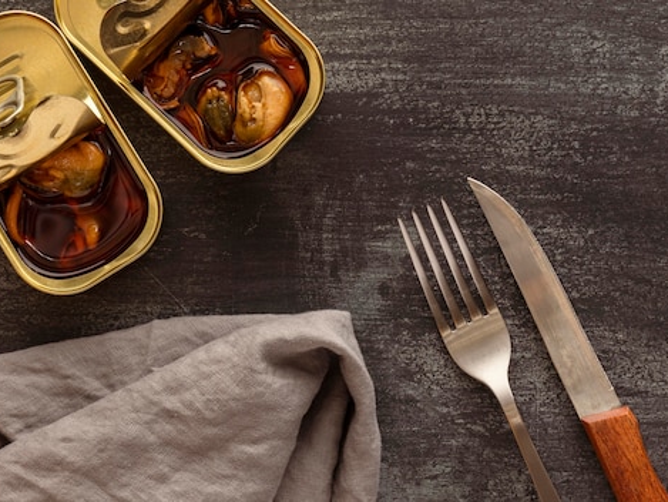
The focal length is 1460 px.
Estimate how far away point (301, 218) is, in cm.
60.5
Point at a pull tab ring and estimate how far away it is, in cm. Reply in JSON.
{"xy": [0, 107], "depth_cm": 55.7}
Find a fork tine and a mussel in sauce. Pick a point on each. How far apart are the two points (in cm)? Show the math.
Fork tine: at (439, 274), depth ≈ 60.1 cm
Mussel in sauce: at (262, 107), depth ≈ 56.2 cm
Difference in the image plane ≈ 9.5 cm
Depth difference = 60.1 − 56.2 = 3.9 cm
Distance = √(difference in the image plane² + depth difference²) = √(9.5² + 3.9²) = 10.3 cm
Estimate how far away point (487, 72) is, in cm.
60.5
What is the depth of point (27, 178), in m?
0.56
